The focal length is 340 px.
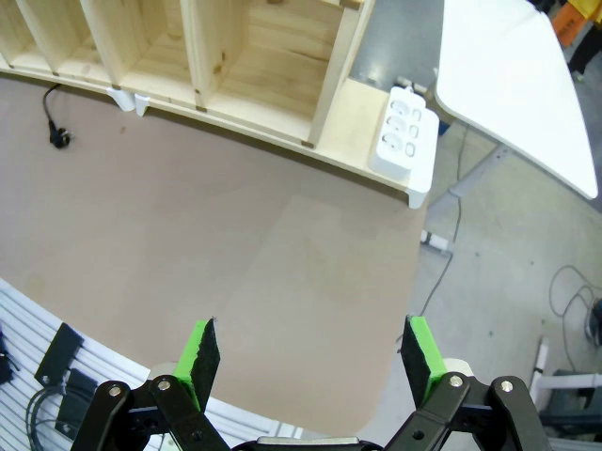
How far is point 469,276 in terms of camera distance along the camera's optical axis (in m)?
1.575

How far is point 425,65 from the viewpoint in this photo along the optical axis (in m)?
2.096

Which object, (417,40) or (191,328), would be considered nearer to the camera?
(191,328)

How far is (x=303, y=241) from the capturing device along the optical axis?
1.792ft

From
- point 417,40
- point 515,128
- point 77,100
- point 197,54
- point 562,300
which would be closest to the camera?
point 197,54

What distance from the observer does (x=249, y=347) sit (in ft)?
1.572

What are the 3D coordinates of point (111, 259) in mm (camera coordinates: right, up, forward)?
(-307, -43, 489)

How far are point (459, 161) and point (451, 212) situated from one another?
36.0 cm

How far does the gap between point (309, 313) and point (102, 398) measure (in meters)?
0.442

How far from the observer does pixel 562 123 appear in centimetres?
81.2

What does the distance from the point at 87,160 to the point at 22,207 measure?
6.53 inches

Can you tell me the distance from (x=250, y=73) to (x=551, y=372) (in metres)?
2.091

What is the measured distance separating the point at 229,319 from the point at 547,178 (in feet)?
7.855

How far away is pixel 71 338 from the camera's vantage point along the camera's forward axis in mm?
547

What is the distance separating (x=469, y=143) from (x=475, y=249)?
0.693m

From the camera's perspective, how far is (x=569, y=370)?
1.474 metres

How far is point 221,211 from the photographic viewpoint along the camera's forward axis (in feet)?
1.784

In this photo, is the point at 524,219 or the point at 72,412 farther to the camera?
the point at 524,219

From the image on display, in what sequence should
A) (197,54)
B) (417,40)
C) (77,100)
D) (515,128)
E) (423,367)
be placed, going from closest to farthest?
(423,367), (197,54), (77,100), (515,128), (417,40)

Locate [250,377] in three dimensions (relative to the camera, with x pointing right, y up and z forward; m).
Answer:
(-0.075, -0.211, 0.464)

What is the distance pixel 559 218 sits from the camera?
182.9 cm

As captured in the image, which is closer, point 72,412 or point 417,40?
point 72,412

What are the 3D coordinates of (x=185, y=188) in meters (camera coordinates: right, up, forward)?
(-0.195, 0.076, 0.548)
